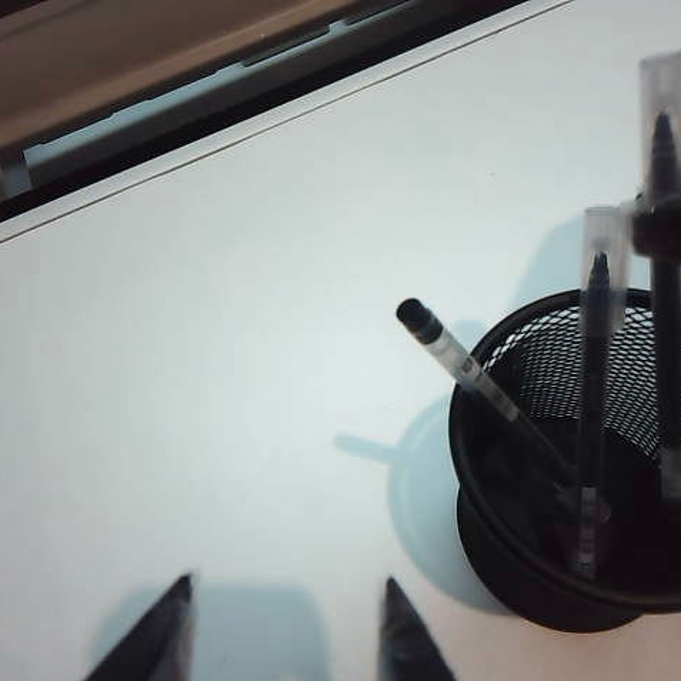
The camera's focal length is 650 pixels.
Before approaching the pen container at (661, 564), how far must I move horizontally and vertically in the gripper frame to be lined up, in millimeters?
In the gripper's own frame, pointing the fingers straight at the pen container at (661, 564) calls for a shift of 121 mm right and 104 mm down.
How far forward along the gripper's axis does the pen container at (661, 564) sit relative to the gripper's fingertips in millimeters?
The along-axis distance from the fingertips to the pen container at (661, 564) works out to 104 mm.
